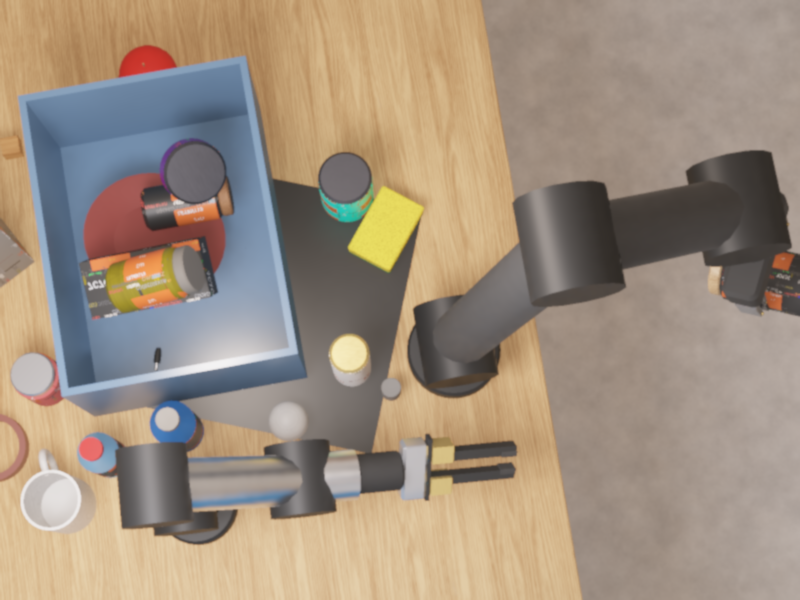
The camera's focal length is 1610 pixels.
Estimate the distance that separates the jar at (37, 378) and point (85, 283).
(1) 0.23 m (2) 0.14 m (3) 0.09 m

2

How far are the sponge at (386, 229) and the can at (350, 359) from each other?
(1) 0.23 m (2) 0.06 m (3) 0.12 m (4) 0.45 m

1

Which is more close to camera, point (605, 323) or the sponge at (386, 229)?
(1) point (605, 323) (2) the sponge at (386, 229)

2

